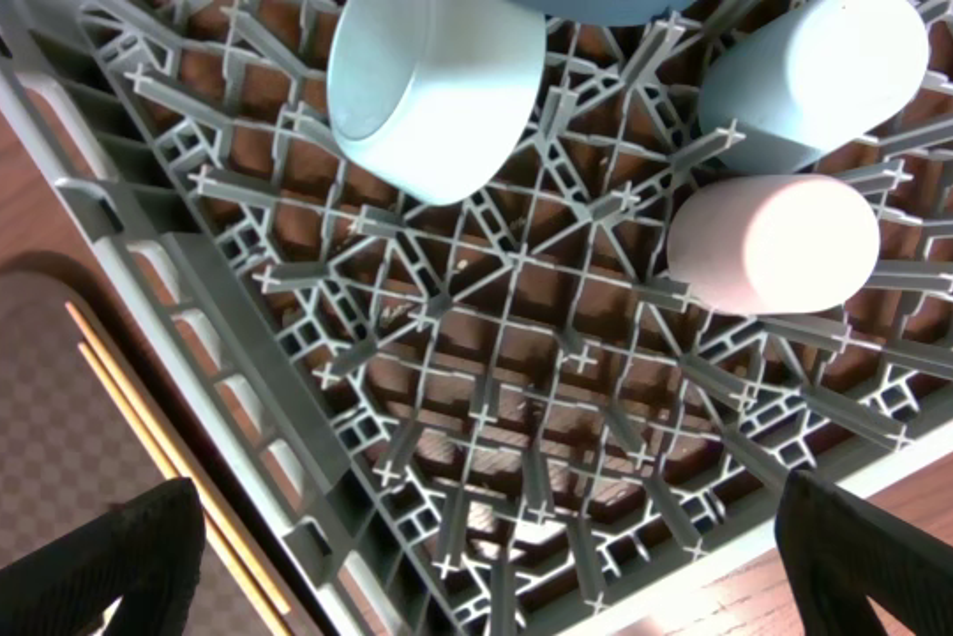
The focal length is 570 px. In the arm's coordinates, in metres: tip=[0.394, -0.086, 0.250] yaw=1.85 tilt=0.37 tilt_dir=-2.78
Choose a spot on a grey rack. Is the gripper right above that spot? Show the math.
Grey rack: at (510, 354)
Spot straight below the gripper: (502, 350)
Offset right in the image ≈ 0.005 m
Offset up in the image ≈ -0.002 m
Image right, in the arm's axes = (cos(yaw), sin(yaw)) = (cos(1.85), sin(1.85)) = (-0.276, 0.961)
Image up, in the arm's axes = (-sin(yaw), cos(yaw)) = (-0.961, -0.276)
Move = offset right × image right + offset up × image up = 0.005 × (-0.276, 0.961) + (-0.002) × (-0.961, -0.276) = (0.001, 0.005) m
New position = tip + move = (0.394, -0.086) + (0.001, 0.005) = (0.395, -0.081) m
Length of the move = √(0.001² + 0.005²) = 0.005 m
Lined up (within 0.02 m)? 0.005 < 0.02, so yes
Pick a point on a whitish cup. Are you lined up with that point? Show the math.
Whitish cup: at (775, 239)
Spot straight below the gripper: (502, 350)
Offset right in the image ≈ 0.115 m
Offset up in the image ≈ 0.060 m
Image right, in the arm's axes = (cos(yaw), sin(yaw)) = (cos(1.85), sin(1.85)) = (-0.276, 0.961)
Image up, in the arm's axes = (-sin(yaw), cos(yaw)) = (-0.961, -0.276)
Move = offset right × image right + offset up × image up = 0.115 × (-0.276, 0.961) + 0.060 × (-0.961, -0.276) = (-0.089, 0.094) m
New position = tip + move = (0.394, -0.086) + (-0.089, 0.094) = (0.305, 0.008) m
Length of the move = √((-0.089)² + 0.094²) = 0.129 m
Lined up (within 0.02 m)? 0.129 ≥ 0.02, so no
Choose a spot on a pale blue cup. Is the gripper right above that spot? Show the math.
Pale blue cup: at (810, 71)
Spot straight below the gripper: (502, 350)
Offset right in the image ≈ 0.127 m
Offset up in the image ≈ 0.128 m
Image right, in the arm's axes = (cos(yaw), sin(yaw)) = (cos(1.85), sin(1.85)) = (-0.276, 0.961)
Image up, in the arm's axes = (-sin(yaw), cos(yaw)) = (-0.961, -0.276)
Move = offset right × image right + offset up × image up = 0.127 × (-0.276, 0.961) + 0.128 × (-0.961, -0.276) = (-0.158, 0.087) m
New position = tip + move = (0.394, -0.086) + (-0.158, 0.087) = (0.236, 0.001) m
Length of the move = √((-0.158)² + 0.087²) = 0.180 m
Lined up (within 0.02 m)? 0.180 ≥ 0.02, so no
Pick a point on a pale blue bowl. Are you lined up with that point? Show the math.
Pale blue bowl: at (431, 89)
Spot straight below the gripper: (502, 350)
Offset right in the image ≈ -0.029 m
Offset up in the image ≈ 0.117 m
Image right, in the arm's axes = (cos(yaw), sin(yaw)) = (cos(1.85), sin(1.85)) = (-0.276, 0.961)
Image up, in the arm's axes = (-sin(yaw), cos(yaw)) = (-0.961, -0.276)
Move = offset right × image right + offset up × image up = -0.029 × (-0.276, 0.961) + 0.117 × (-0.961, -0.276) = (-0.104, -0.060) m
New position = tip + move = (0.394, -0.086) + (-0.104, -0.060) = (0.290, -0.146) m
Length of the move = √((-0.104)² + (-0.060)²) = 0.120 m
Lined up (within 0.02 m)? 0.120 ≥ 0.02, so no
